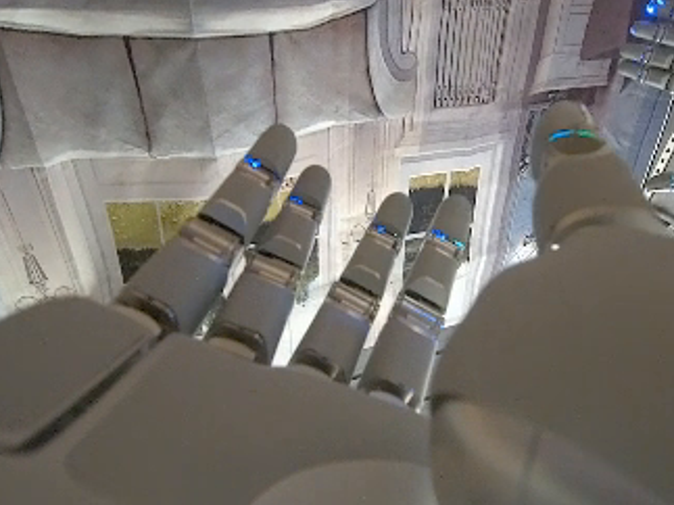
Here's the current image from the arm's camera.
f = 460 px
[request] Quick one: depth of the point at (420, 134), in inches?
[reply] Looks like 33.5 in.
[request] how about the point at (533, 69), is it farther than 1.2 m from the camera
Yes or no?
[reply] no
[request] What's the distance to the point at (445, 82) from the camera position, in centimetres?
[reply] Around 81.4 cm.
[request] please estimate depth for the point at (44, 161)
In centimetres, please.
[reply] Roughly 66.5 cm from the viewpoint.
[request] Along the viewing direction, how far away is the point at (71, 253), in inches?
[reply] The depth is 29.2 in.
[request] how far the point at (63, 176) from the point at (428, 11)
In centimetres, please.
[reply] It's about 59.9 cm.
